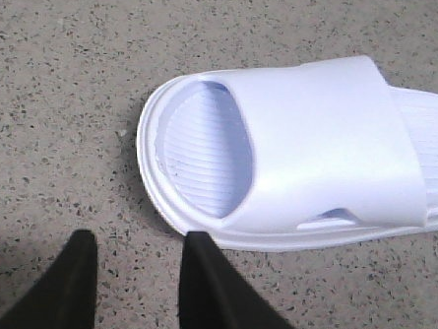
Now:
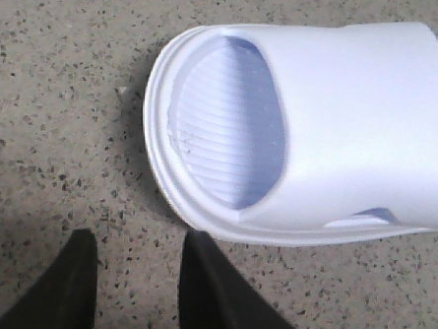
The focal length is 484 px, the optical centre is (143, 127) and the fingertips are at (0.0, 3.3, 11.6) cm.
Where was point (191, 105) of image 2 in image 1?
[176, 138]
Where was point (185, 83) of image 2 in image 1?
[170, 121]
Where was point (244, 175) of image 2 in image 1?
[225, 192]
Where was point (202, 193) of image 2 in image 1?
[189, 207]
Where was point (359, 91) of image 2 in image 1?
[313, 114]
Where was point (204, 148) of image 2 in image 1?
[189, 171]
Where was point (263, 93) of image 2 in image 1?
[239, 125]
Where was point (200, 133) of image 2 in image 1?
[185, 160]
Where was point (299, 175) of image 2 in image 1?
[266, 185]
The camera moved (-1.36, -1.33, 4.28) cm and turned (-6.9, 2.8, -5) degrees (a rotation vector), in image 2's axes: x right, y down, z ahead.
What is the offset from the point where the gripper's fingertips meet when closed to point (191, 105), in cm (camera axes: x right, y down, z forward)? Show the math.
In image 1: (176, 138)
Lens distortion: small
With the camera's turn undone = (176, 138) rotated by (6.9, -2.8, 5) degrees = (154, 81)
Parallax in x = 154 − 191 = -37 px
Pixels from centre = 154 − 143 = 11 px
Depth = (focal length × move right − pixels from centre × move ahead) / parallax = (484 × (-1.36) − 11 × 4.28) / (-37) = (-658.24 − 47.08) / (-37) = -705.32 / (-37) = 19.1 cm
Right of the camera = (x − centre x) × depth / focal length = (191 − 143) × 19.1 / 484 = 1.9 cm
Down from the camera = (y − centre y) × depth / focal length = (105 − 127) × 19.1 / 484 = -0.9 cm
Offset = (right, down, depth) − fingertips = (1.9, -0.9, 19.1) − (0.0, 3.3, 11.6) = (1.9, -4.2, 7.5) cm
Between the fingers? no
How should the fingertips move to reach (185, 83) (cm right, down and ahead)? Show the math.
In image 1: (170, 121)
Lens distortion: small
With the camera's turn undone = (170, 121) rotated by (6.9, -2.8, 5) degrees = (149, 64)
Parallax in x = 149 − 185 = -36 px
Pixels from centre = 149 − 143 = 6 px
Depth = (focal length × move right − pixels from centre × move ahead) / parallax = (484 × (-1.36) − 6 × 4.28) / (-36) = (-658.24 − 25.68) / (-36) = -683.92 / (-36) = 19.0 cm
Right of the camera = (x − centre x) × depth / focal length = (185 − 143) × 19.0 / 484 = 1.6 cm
Down from the camera = (y − centre y) × depth / focal length = (83 − 127) × 19.0 / 484 = -1.7 cm
Offset = (right, down, depth) − fingertips = (1.6, -1.7, 19.0) − (0.0, 3.3, 11.6) = (1.6, -5.0, 7.4) cm
Between the fingers? no
